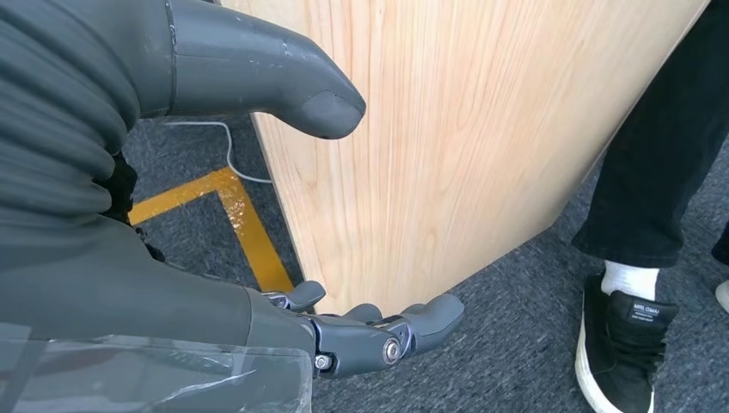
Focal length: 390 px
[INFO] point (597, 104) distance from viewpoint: 0.532 m.
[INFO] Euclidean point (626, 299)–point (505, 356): 0.228 m.
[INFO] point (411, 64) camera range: 0.321 m.
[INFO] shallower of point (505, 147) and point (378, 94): Point (378, 94).
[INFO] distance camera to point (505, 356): 0.708 m.
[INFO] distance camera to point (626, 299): 0.645 m.
